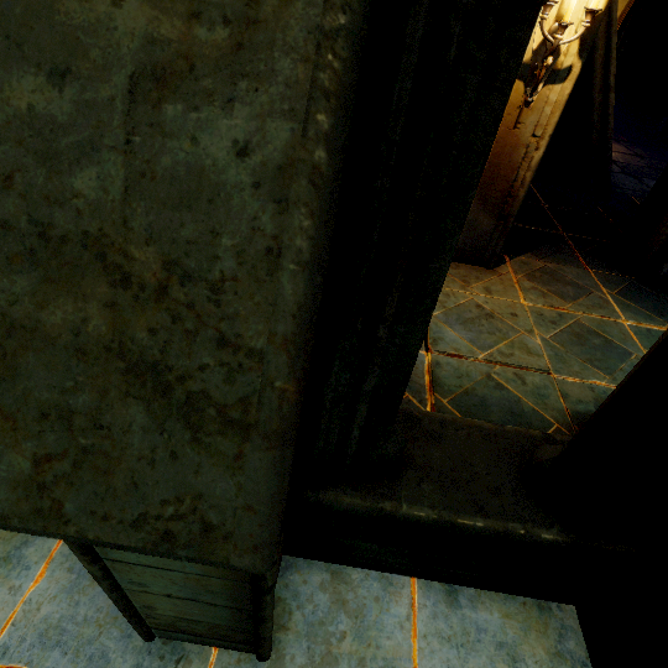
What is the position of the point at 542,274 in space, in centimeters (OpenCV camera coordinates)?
(253, -71, 472)

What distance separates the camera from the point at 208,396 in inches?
26.0

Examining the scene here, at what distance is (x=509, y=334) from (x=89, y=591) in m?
3.69

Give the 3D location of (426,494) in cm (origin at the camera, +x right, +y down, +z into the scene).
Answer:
(49, 85, 203)

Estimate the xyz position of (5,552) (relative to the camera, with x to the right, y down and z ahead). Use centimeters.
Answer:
(-196, 132, 240)

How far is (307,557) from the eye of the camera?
2538mm

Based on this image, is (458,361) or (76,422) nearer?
(76,422)

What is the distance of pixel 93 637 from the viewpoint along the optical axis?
6.98ft

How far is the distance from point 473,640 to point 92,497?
2.57 meters

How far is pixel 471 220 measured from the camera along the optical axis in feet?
14.3

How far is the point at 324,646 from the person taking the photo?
219 centimetres

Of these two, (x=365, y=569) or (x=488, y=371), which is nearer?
(x=365, y=569)

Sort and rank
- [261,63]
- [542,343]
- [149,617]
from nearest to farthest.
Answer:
1. [261,63]
2. [149,617]
3. [542,343]

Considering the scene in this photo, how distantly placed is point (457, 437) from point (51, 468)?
6.91ft

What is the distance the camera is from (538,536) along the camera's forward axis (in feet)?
6.33

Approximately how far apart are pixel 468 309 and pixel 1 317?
12.4 ft

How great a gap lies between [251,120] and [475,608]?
292 cm

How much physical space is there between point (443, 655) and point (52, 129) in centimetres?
290

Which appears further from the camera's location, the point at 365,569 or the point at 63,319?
the point at 365,569

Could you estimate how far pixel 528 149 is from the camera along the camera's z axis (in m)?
3.86

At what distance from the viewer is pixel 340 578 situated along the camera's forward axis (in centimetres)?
247

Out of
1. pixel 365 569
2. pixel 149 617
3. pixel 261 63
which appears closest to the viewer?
pixel 261 63

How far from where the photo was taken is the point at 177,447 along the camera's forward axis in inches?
26.2
